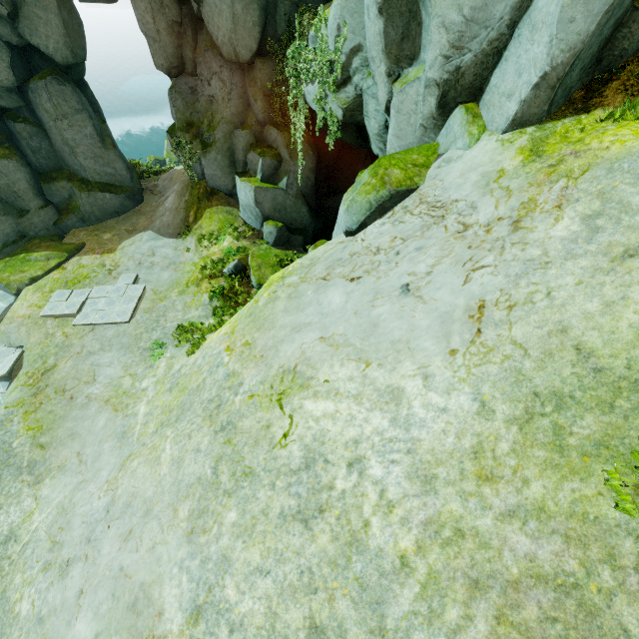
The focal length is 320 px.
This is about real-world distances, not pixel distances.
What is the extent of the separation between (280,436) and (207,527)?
209cm

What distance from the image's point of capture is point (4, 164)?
53.1ft

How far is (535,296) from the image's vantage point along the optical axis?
14.8ft

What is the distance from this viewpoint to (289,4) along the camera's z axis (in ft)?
40.6

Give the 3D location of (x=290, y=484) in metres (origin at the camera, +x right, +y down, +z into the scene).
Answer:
(-0.48, 2.72, 5.25)

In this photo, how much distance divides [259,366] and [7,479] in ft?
31.1

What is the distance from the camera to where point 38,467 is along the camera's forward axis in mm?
9953

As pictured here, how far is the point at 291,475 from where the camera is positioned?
5305mm

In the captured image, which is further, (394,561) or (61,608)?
(61,608)

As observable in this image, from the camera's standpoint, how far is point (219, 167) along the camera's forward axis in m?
16.3

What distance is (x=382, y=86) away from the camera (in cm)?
800

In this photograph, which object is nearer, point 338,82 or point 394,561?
point 394,561

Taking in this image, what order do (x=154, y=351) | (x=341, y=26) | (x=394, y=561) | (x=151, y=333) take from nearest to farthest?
(x=394, y=561) < (x=341, y=26) < (x=154, y=351) < (x=151, y=333)

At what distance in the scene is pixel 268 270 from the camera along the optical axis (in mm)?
14102

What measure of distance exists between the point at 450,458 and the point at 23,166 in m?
23.7

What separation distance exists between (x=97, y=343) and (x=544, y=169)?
1547cm

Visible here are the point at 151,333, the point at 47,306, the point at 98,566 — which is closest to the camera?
the point at 98,566

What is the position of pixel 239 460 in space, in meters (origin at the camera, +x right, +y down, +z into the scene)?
(-1.51, 2.65, 5.98)

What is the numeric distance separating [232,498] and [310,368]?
8.79 ft

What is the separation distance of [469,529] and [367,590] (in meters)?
1.56

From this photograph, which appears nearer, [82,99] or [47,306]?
[47,306]

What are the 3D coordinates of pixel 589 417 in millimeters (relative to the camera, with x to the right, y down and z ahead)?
(3191, 1162, 3775)

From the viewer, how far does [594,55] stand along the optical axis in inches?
214
